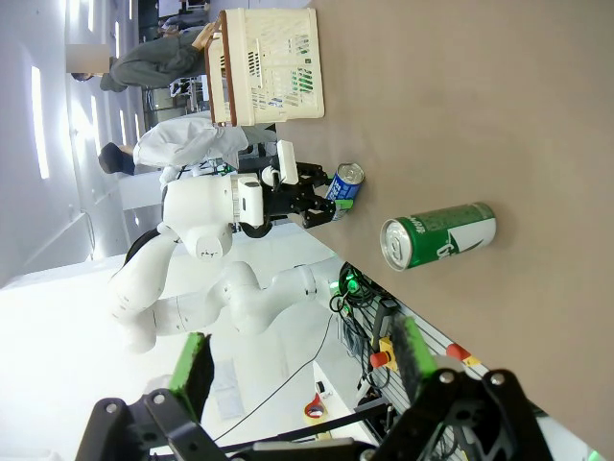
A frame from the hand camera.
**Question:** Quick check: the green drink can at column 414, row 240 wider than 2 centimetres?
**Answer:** Yes.

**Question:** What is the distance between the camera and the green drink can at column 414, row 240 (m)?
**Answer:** Somewhere near 0.312 metres.

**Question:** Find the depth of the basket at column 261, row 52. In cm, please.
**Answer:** The basket at column 261, row 52 sits about 62.9 centimetres away.

